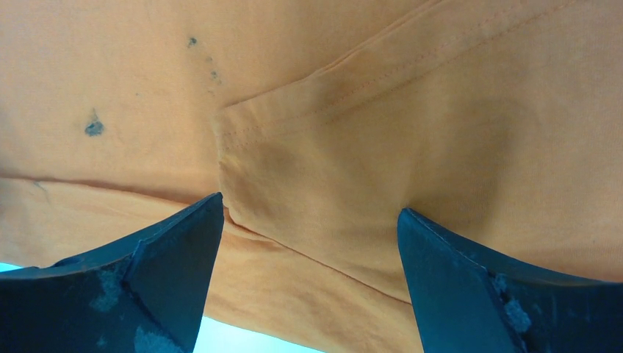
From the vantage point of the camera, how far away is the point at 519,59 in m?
0.106

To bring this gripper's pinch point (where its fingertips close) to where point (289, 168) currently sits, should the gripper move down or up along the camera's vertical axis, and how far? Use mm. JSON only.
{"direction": "up", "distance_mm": 21}

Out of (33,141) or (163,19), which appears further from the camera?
(33,141)

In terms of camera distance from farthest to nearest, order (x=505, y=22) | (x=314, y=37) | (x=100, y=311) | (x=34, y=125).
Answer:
(x=34, y=125)
(x=314, y=37)
(x=505, y=22)
(x=100, y=311)

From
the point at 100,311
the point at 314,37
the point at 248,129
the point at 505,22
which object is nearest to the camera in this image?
the point at 100,311

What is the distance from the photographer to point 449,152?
0.125 m

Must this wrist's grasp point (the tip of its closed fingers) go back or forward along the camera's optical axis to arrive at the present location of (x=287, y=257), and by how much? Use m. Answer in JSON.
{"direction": "forward", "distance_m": 0.031}

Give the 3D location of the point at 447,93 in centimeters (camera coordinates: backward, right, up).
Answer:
(-11.8, 5.0, 3.2)

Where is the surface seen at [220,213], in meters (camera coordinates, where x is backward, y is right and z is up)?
(-0.147, -0.043, -0.017)

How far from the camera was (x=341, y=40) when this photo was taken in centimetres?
13.0

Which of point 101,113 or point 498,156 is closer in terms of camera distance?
point 498,156

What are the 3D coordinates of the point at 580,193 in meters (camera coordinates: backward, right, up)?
(-0.114, 0.097, -0.006)

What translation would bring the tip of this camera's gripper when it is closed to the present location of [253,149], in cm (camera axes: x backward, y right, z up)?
(-1.0, -2.7, 3.1)

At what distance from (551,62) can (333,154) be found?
85 millimetres

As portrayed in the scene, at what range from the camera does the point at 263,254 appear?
18.7cm

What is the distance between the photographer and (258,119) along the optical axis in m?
0.154

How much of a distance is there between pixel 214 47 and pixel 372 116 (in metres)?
0.087

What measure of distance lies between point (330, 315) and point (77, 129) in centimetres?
21.4

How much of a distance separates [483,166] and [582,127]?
33 mm

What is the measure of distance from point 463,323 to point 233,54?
14.4cm

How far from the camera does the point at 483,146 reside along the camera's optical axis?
0.119 meters

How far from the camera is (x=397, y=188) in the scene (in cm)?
13.9

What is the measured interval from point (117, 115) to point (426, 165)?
18.8cm

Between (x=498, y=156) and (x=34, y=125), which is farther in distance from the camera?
(x=34, y=125)

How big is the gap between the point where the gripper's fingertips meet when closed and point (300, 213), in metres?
0.014

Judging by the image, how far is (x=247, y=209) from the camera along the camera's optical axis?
0.172 m

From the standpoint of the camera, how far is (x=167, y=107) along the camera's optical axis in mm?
182
